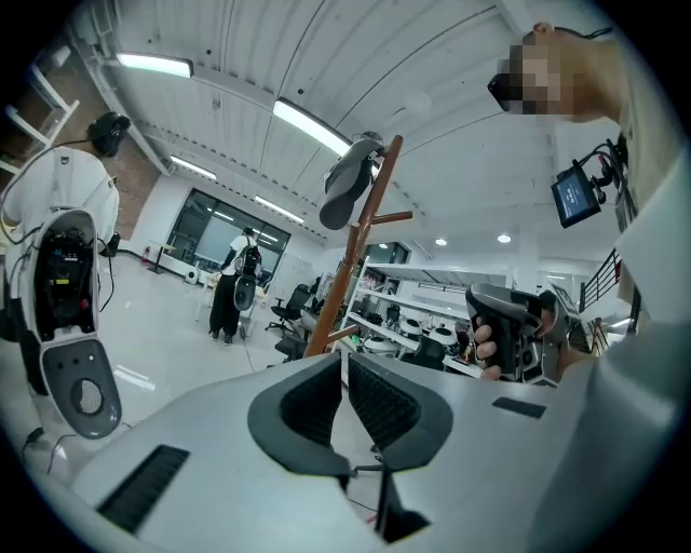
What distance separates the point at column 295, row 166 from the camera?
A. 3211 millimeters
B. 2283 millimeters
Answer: B. 2283 millimeters
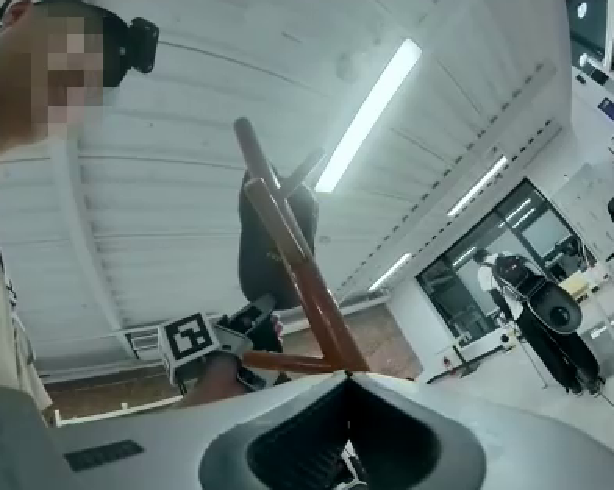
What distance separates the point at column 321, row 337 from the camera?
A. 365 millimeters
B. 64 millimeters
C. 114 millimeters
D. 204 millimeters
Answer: D. 204 millimeters
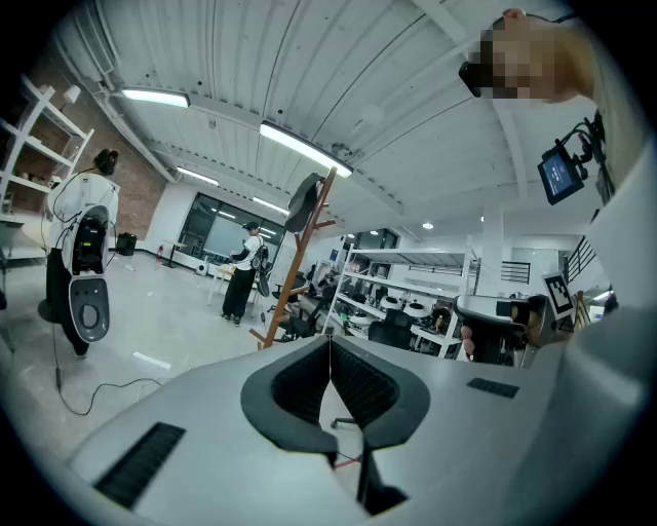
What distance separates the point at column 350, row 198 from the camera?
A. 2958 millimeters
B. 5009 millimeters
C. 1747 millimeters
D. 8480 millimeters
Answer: A. 2958 millimeters
